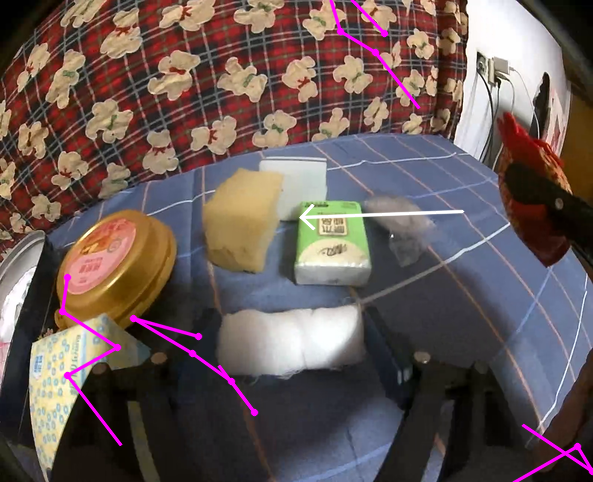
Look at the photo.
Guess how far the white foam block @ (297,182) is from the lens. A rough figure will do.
179 millimeters

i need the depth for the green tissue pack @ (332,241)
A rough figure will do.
150 millimeters

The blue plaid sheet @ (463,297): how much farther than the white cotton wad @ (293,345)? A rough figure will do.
39 millimeters

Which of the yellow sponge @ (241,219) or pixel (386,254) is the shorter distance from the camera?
the yellow sponge @ (241,219)

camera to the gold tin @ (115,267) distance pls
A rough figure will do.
112 millimeters

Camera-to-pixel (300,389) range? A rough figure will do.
111 millimeters

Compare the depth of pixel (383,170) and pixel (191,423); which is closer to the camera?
pixel (191,423)

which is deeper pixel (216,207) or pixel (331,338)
pixel (216,207)

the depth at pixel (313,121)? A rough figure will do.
339 millimeters

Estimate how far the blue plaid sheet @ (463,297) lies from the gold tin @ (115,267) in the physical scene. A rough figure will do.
253 millimeters

